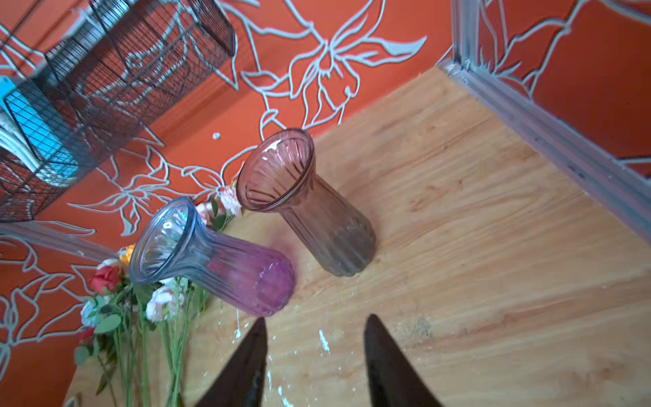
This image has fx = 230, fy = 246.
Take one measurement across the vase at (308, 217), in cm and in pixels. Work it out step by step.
Actual size ≈ 21.9 cm
Edge pixels: (259, 146), (348, 275)
Size in pixels = √((348 − 259)² + (275 − 146)²) = 157 px
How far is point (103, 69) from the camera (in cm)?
44.2
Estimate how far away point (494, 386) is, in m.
0.234
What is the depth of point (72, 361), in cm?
64.2
